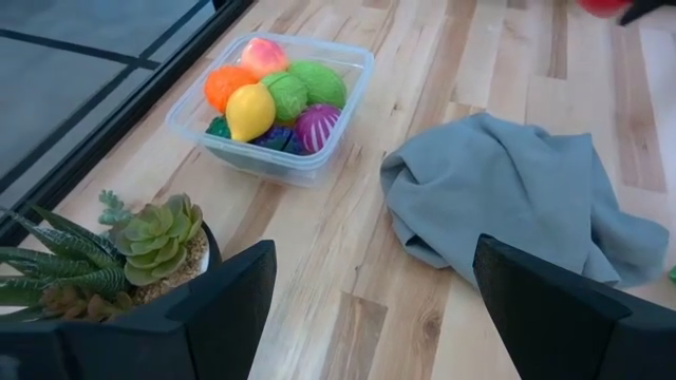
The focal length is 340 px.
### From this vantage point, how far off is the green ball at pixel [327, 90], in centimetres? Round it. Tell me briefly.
Around 37 cm.

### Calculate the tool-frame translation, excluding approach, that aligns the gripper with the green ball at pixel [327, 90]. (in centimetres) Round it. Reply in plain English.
Needs 3 cm to the left and 3 cm up to point at the green ball at pixel [327, 90].

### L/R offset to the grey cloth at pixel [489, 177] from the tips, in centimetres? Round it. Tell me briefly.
Just about 12 cm to the right.

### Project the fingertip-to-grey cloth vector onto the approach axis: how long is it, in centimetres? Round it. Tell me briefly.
Approximately 18 cm.

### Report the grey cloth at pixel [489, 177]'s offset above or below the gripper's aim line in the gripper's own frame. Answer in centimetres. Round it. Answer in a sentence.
In the tool frame, the vertical correction needed to align with the grey cloth at pixel [489, 177] is 3 cm down.

